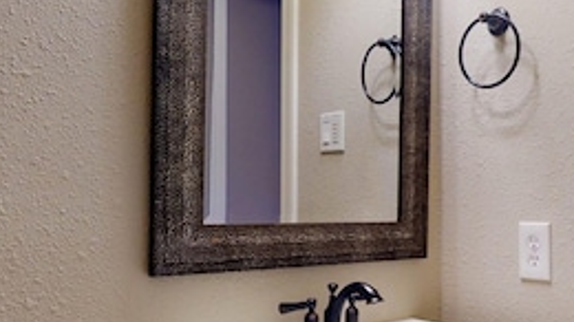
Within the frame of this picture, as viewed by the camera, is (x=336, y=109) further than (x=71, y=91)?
Yes

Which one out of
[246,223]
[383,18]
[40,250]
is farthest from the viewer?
[383,18]

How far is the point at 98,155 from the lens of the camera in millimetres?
1107

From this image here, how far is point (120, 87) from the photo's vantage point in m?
1.13

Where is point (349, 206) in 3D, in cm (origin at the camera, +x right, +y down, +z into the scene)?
(14, 10, 141)

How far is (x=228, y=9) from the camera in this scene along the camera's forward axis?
1.28 meters

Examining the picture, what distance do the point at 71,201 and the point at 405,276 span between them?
0.74m

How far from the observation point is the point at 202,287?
1.20m

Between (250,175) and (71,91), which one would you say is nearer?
(71,91)

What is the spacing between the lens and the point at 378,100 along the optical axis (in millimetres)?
1465

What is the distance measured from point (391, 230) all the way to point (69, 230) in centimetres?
67

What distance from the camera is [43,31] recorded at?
1068 millimetres

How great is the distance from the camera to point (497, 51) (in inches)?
56.3

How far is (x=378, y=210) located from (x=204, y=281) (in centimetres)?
43

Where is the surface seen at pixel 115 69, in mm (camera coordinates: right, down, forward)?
(-265, -144, 1132)

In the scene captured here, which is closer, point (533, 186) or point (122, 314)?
point (122, 314)

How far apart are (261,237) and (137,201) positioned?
0.24 m

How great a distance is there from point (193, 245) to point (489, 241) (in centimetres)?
66

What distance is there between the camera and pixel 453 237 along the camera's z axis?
1.50 meters

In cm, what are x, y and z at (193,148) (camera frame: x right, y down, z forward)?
(-15, -2, 117)

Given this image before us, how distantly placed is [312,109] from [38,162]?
558 millimetres

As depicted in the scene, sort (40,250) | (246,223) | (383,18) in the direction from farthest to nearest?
(383,18) > (246,223) > (40,250)

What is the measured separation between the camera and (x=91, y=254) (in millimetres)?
1090
